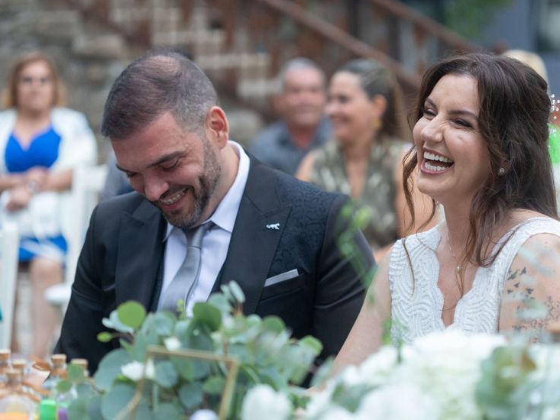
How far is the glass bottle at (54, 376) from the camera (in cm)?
200.6
